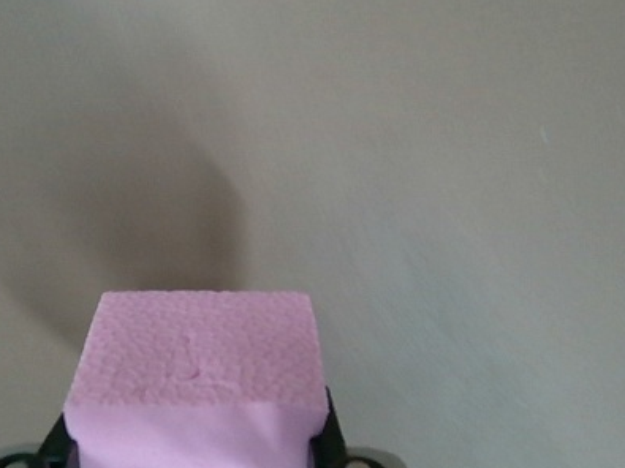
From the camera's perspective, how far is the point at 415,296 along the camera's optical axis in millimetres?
239

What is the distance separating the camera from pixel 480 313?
246 mm

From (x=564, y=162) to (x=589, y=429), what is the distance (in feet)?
0.379

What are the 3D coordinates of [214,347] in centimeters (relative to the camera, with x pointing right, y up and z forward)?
(-2.3, -2.7, 14.4)

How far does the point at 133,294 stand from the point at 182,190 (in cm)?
6.1

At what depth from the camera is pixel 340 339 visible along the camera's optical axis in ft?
0.785

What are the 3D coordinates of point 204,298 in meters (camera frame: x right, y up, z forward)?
(-0.029, -0.017, 0.162)

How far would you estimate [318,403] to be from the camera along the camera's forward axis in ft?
0.436

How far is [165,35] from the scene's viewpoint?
0.196 meters

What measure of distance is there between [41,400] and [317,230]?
12.3 cm

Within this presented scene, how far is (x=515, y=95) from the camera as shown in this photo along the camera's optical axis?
223mm

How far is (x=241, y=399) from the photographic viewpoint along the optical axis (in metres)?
0.130

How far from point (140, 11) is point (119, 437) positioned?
0.134 metres

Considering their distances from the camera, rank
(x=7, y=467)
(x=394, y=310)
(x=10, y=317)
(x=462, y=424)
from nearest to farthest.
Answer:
(x=7, y=467) → (x=10, y=317) → (x=394, y=310) → (x=462, y=424)

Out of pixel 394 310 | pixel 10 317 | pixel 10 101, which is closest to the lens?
pixel 10 101

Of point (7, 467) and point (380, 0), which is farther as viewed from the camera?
point (380, 0)

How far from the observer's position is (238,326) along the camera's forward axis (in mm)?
152

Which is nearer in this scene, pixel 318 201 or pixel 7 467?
pixel 7 467

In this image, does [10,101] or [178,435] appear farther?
[10,101]

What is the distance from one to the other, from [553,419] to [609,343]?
1.52 inches

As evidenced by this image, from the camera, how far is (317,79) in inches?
8.24

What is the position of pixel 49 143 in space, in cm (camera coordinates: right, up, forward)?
(-8.9, 3.1, 19.9)

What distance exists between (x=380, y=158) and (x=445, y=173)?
0.025 m
